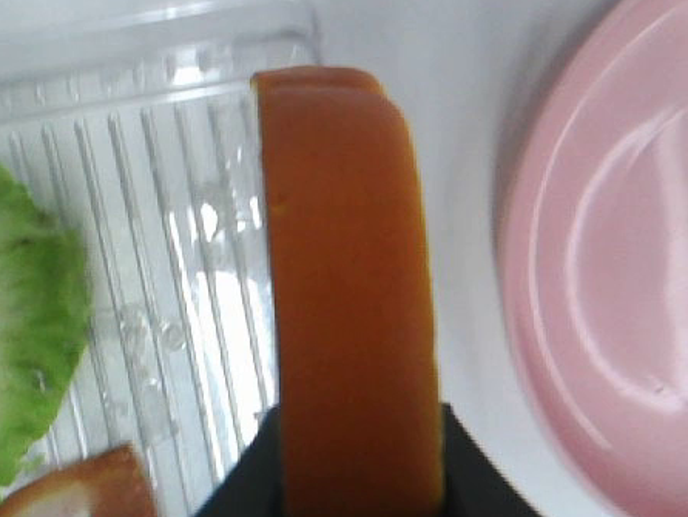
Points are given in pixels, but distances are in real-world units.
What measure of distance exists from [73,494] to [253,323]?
88mm

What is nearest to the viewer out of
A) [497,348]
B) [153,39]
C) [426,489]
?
[426,489]

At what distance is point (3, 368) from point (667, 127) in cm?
23.5

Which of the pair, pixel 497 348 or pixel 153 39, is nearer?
pixel 153 39

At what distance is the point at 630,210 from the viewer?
0.866ft

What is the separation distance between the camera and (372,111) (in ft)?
0.30

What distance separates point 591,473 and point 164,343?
156mm

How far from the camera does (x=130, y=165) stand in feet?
0.85

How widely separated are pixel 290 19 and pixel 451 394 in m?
0.14

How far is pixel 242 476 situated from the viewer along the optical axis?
9.4 cm

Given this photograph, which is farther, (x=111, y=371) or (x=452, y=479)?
(x=111, y=371)

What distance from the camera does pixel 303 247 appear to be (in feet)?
0.27

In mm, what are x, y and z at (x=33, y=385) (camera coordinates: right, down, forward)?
(-104, 42, 258)

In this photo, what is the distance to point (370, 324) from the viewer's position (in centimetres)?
8.3

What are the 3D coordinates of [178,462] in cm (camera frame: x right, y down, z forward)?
(-6.0, 7.4, 27.7)

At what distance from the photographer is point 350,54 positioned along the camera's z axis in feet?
0.84

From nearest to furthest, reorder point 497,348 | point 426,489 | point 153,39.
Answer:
point 426,489 → point 153,39 → point 497,348

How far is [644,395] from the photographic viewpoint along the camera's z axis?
27.6cm

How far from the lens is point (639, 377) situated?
0.28 m

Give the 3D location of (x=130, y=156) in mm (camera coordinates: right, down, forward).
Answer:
(-72, -34, 259)

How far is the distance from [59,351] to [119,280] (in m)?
0.03

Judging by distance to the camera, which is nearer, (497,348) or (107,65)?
(107,65)
